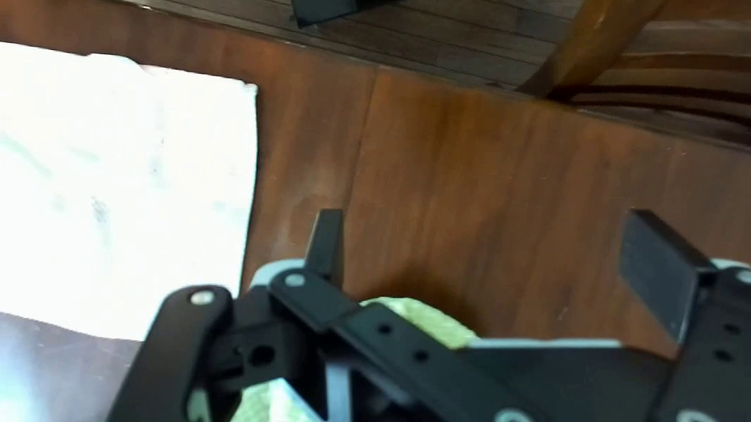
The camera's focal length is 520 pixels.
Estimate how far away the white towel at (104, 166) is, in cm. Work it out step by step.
Real span ≈ 28.2 cm
Opposite edges: (85, 332), (118, 57)
Span in pixels = √((118 - 85)² + (332 - 57)²) = 277 px
Distance = focal length × real span / span in pixels = 520 × 28.2 / 277 = 52.9 cm
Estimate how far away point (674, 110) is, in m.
0.511
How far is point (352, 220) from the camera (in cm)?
48.3
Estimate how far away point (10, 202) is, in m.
0.517
